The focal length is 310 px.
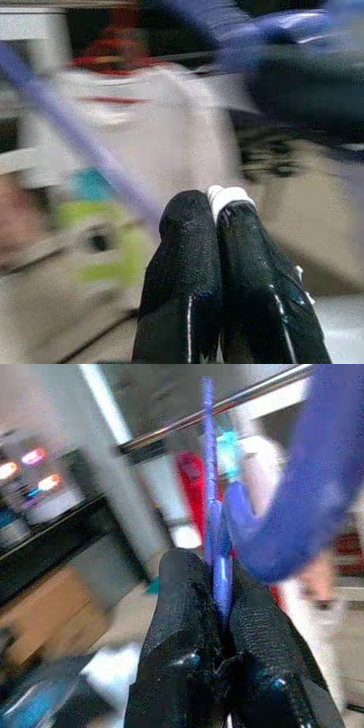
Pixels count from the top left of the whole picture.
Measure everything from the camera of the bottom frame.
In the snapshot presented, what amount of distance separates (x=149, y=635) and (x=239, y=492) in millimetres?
36

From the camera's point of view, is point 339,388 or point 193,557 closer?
point 339,388

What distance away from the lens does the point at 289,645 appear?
61 mm

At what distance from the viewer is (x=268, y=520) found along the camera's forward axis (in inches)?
2.23

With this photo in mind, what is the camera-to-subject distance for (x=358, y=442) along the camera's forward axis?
44 mm

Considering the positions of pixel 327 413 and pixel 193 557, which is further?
pixel 193 557

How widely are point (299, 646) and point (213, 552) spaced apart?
30 mm

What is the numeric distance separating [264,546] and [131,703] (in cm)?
3.9

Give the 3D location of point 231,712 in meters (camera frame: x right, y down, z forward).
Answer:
(0.010, 0.033, 0.061)

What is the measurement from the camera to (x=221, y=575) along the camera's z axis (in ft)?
0.245

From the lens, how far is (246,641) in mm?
63

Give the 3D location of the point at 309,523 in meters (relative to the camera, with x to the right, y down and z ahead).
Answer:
(0.021, -0.004, 0.050)

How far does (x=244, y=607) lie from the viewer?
0.069 metres

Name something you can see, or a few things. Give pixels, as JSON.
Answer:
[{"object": "metal rail", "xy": [217, 406]}, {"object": "purple hanger", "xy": [301, 493]}]

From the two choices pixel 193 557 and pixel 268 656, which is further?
pixel 193 557

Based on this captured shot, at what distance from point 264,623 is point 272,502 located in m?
0.026

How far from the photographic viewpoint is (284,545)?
2.15 inches

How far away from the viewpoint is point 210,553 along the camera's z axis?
0.080 metres
